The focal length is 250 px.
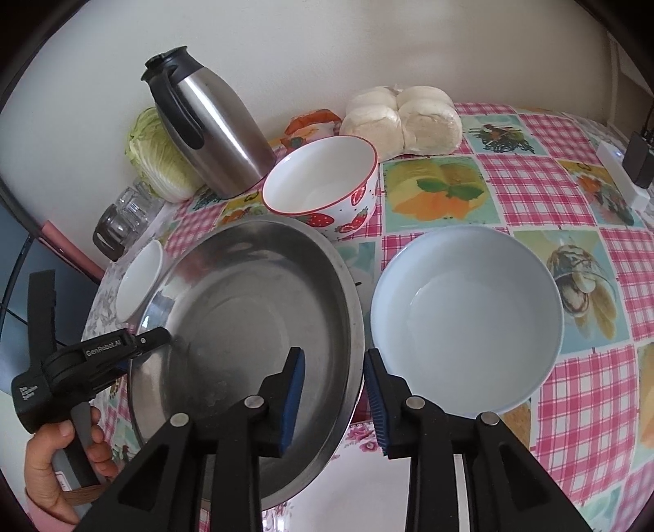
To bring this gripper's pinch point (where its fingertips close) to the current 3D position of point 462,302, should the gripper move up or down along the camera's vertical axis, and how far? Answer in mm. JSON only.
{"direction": "up", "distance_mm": 28}

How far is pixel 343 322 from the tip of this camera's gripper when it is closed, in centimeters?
2.8

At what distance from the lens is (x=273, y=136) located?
0.454 metres

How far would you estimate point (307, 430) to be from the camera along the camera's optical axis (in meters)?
0.141

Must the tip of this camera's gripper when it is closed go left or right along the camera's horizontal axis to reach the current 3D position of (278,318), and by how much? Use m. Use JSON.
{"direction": "left", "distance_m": 0.042}

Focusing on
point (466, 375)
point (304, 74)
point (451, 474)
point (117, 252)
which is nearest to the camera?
point (451, 474)

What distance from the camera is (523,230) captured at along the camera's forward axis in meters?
0.175

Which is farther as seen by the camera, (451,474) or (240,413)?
(240,413)

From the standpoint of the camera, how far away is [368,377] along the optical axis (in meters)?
0.101

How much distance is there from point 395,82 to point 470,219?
33.3 cm

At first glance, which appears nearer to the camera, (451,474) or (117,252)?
(451,474)

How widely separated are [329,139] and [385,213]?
9.8 cm

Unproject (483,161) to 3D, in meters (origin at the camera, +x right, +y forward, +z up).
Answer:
(0.177, 0.227, 0.148)

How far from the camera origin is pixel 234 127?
11.33 inches

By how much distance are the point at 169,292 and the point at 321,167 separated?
0.208 metres

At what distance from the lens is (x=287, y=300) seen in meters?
0.191

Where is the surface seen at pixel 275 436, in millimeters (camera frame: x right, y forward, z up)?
(-17, 65, -45)

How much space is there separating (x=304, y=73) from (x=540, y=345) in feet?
1.666

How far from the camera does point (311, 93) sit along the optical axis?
368 mm

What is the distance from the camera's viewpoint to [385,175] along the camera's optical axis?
26.2 cm

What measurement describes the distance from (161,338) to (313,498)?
196 millimetres

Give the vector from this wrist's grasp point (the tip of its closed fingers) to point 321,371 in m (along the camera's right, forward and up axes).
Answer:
(-0.008, 0.029, -0.018)

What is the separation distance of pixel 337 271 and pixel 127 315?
10.37 inches

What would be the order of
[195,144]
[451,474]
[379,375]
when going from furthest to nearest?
[195,144], [379,375], [451,474]

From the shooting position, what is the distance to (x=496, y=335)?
12.7 centimetres

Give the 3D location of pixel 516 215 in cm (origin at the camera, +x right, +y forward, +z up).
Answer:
(17.6, 18.4, 6.9)

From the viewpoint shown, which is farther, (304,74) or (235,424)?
(304,74)
